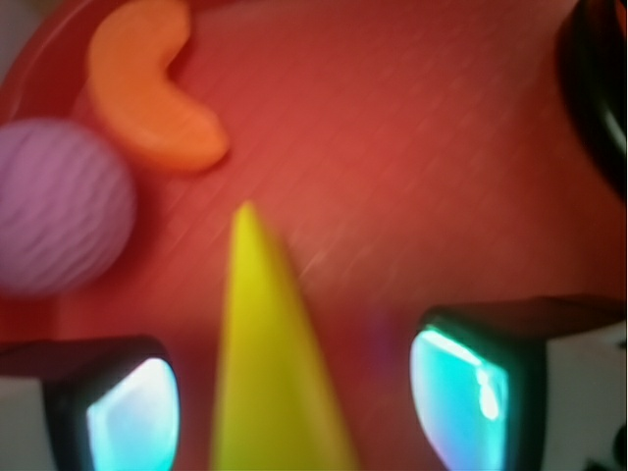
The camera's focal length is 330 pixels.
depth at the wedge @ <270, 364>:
5.2 centimeters
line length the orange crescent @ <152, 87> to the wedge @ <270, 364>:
7.8 centimeters
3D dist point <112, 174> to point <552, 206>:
11.1 centimeters
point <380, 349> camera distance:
7.9 centimeters
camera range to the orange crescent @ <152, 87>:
8.5 centimeters
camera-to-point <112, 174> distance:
7.3 centimeters
